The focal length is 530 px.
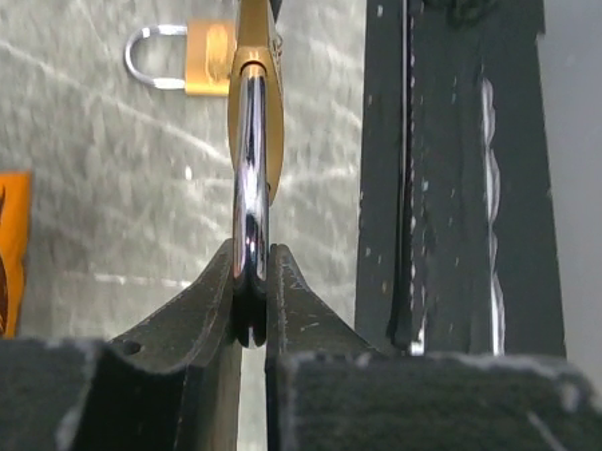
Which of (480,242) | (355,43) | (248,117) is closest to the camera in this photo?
(248,117)

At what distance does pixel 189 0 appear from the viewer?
43.1 centimetres

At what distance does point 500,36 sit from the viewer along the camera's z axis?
1.490ft

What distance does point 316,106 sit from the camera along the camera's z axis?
423mm

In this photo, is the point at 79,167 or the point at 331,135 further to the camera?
the point at 331,135

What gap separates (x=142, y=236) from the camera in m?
0.38

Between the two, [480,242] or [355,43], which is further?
[355,43]

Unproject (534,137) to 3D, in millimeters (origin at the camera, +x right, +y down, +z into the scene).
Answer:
(193, -73, 435)

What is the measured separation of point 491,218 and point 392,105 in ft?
0.41

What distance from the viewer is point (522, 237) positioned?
413 millimetres

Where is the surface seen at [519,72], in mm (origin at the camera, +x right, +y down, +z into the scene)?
(188, -131, 448)

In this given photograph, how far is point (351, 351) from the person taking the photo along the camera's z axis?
3.07 inches

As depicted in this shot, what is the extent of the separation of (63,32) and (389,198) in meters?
0.30

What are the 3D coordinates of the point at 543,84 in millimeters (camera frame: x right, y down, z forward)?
(208, -121, 448)

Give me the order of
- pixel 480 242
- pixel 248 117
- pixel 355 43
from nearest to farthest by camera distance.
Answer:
pixel 248 117
pixel 480 242
pixel 355 43

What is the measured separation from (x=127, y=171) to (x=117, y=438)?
1.238ft

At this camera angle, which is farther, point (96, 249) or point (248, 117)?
point (96, 249)

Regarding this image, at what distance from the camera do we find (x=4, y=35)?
0.41 meters

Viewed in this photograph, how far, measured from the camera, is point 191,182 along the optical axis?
0.40 m

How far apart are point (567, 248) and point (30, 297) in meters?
0.40

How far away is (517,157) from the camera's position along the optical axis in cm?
42.9

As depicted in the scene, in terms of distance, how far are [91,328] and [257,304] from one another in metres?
0.30

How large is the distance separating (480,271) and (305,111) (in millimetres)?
184
